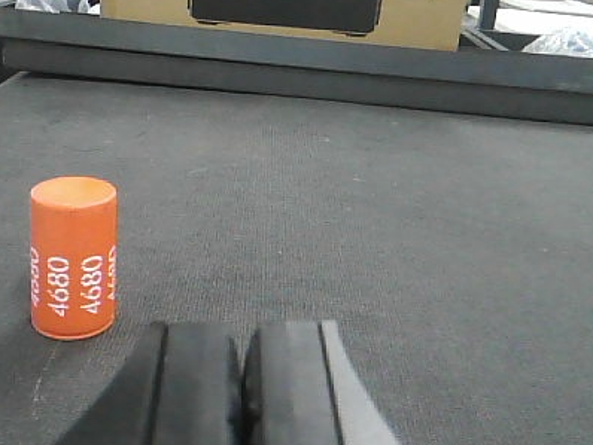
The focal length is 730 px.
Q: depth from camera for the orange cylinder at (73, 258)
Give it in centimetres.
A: approximately 37.7 cm
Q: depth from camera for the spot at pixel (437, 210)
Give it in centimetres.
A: approximately 63.5 cm
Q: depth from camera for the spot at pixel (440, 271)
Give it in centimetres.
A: approximately 53.0 cm
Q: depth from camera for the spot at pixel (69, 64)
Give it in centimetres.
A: approximately 91.1 cm
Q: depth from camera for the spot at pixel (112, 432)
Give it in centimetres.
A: approximately 8.5 cm
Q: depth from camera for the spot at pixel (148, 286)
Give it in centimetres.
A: approximately 46.1 cm
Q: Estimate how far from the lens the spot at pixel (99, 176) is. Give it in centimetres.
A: approximately 62.0 cm
